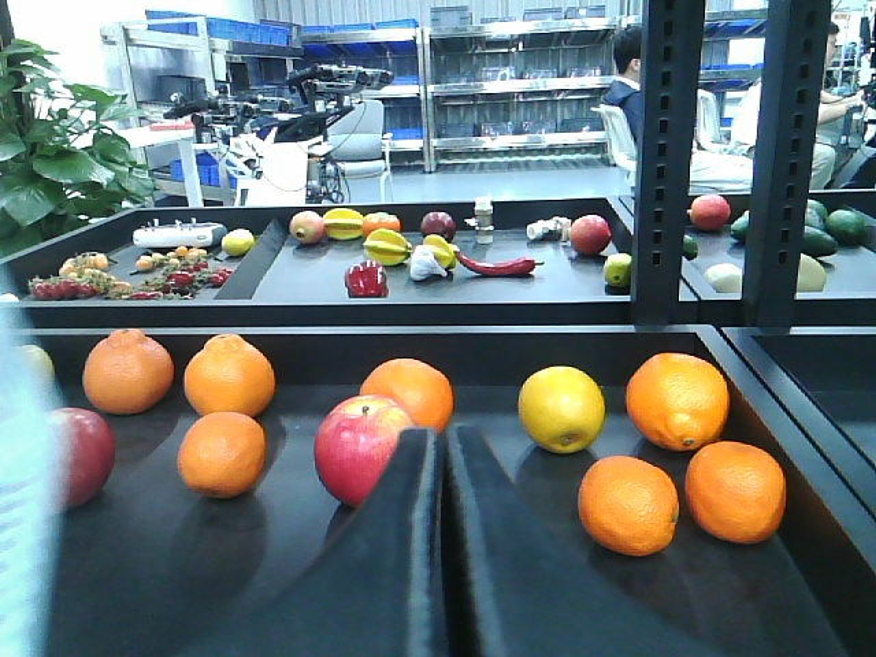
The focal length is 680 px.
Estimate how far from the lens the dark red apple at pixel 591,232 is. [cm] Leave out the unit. 128.9
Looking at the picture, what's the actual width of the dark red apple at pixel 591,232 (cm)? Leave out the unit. 7.6
